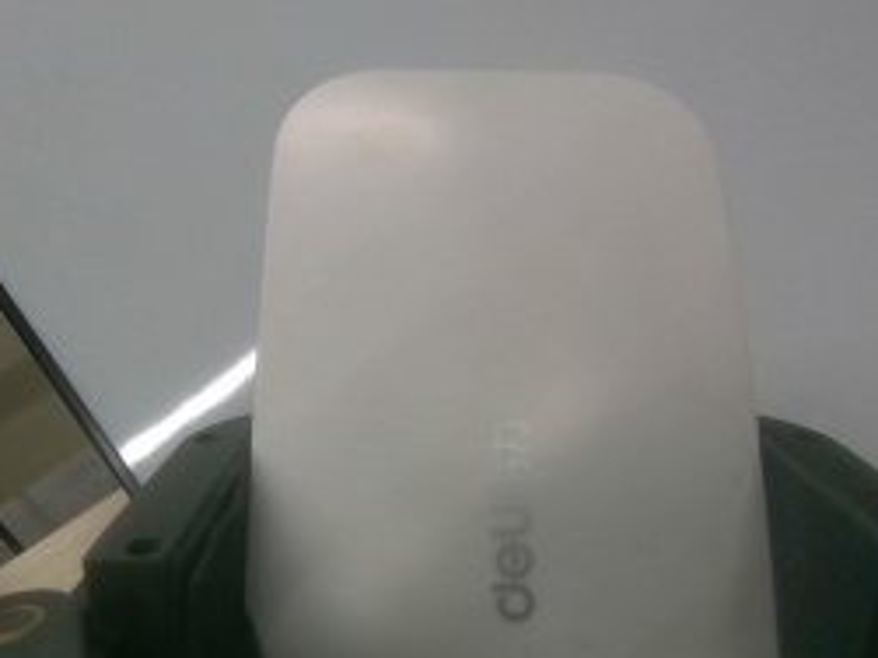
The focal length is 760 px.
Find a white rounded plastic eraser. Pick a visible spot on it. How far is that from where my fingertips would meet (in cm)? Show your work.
Where the fingertips would meet: pixel (496, 463), depth ≈ 11.2 cm
White rounded plastic eraser: pixel (512, 582), depth ≈ 8.5 cm
Ahead = object depth - fingertip depth = 8.5 - 11.2 = -2.7 cm
Right of the fingertips ≈ -0.1 cm
Down from the fingertips ≈ 1.2 cm
Straight-line distance = √(ahead² + right² + down²) = √((-2.7)² + (-0.1)² + 1.2²) = 3.0 cm
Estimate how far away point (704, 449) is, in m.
0.090
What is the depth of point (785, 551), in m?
0.085
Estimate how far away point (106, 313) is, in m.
0.164
